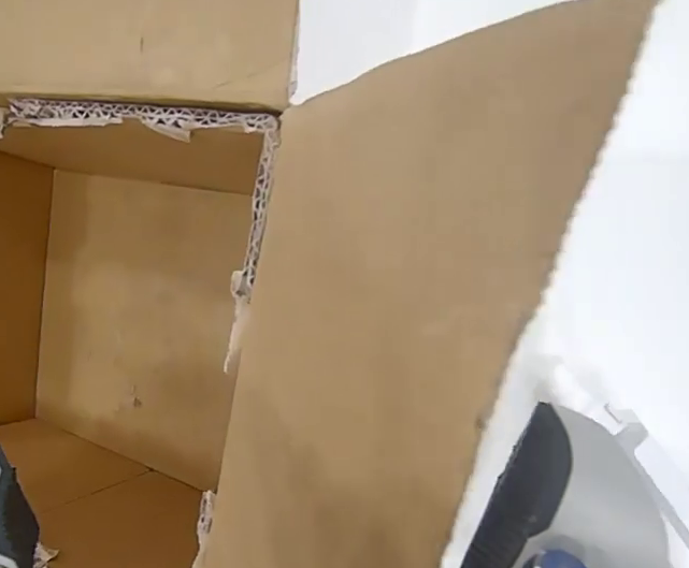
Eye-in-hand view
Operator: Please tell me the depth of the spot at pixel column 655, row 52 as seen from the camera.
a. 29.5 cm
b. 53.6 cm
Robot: a
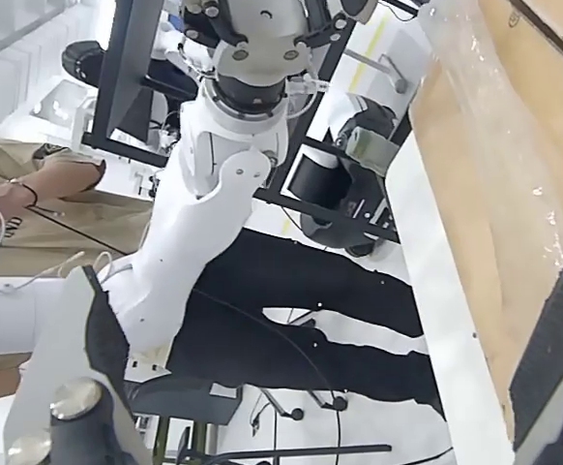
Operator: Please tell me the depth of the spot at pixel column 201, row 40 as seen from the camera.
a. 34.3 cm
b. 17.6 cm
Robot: a
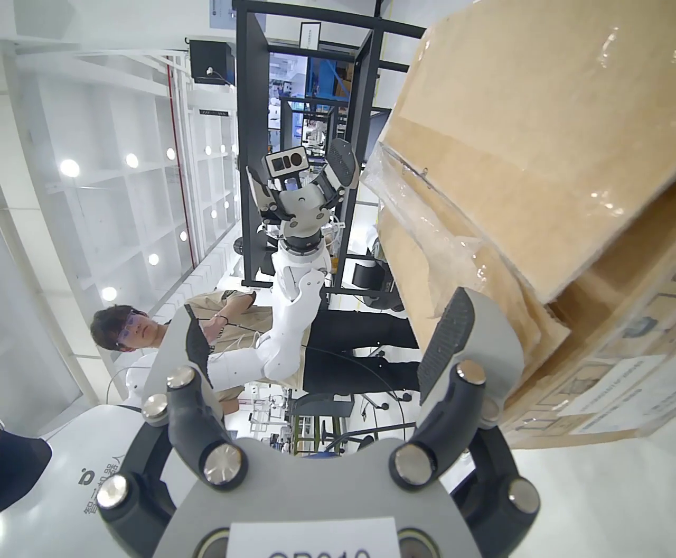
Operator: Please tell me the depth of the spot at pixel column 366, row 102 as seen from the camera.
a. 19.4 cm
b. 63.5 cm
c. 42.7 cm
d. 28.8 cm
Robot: b
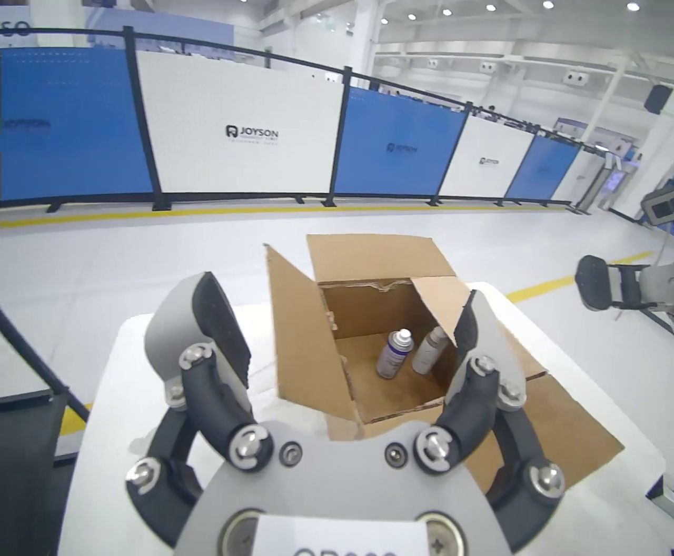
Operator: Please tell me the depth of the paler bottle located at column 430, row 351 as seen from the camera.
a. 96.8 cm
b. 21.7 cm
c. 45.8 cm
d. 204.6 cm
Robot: c
